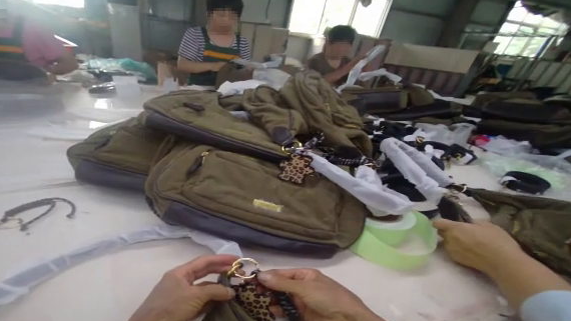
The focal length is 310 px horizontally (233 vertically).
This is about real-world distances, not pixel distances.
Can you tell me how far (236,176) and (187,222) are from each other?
0.356ft

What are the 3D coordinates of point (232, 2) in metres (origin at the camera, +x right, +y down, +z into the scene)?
(-0.292, -1.092, 1.756)

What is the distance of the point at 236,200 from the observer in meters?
0.426

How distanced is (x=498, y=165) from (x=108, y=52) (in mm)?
7327

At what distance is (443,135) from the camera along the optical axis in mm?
1144

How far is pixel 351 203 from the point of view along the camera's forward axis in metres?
0.497

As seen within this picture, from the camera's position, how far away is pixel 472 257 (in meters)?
0.465

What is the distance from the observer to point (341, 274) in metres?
0.450

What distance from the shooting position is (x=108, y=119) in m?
1.023

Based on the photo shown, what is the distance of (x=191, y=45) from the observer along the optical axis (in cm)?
178.8

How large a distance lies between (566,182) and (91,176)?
1.167 meters

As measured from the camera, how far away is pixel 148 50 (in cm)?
660.2

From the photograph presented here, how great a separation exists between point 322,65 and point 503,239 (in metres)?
2.047

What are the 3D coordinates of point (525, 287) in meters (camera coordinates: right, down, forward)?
(0.297, 0.213, 0.402)

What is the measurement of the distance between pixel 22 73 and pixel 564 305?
71.71 inches

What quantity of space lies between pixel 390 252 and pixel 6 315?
19.21 inches

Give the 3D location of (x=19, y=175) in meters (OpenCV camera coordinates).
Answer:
(-0.530, 0.038, 0.568)

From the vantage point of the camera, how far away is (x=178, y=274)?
0.297 m
